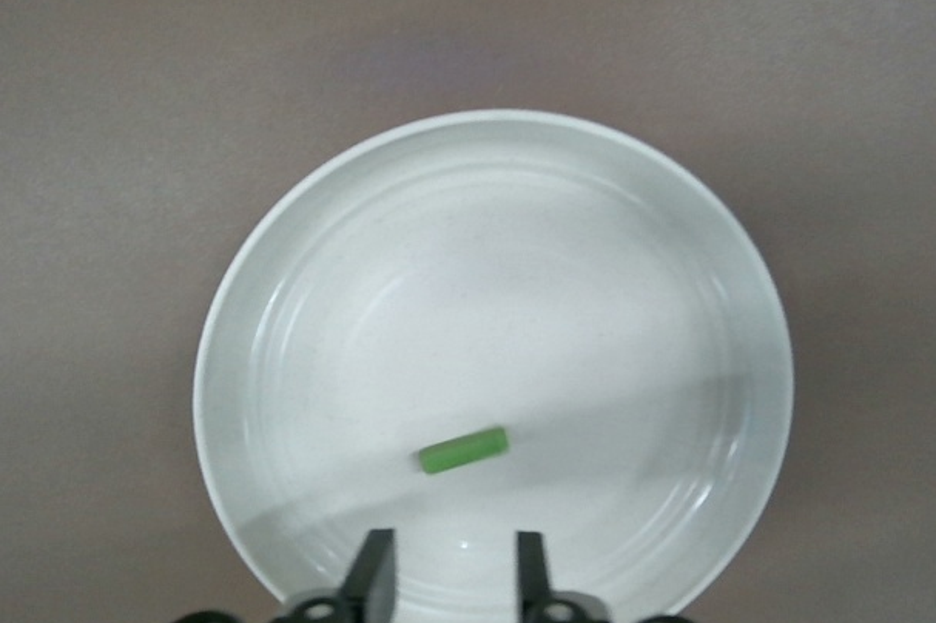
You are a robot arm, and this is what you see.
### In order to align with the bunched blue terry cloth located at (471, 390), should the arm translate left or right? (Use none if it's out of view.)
none

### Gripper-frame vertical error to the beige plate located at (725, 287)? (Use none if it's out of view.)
7.6 cm up

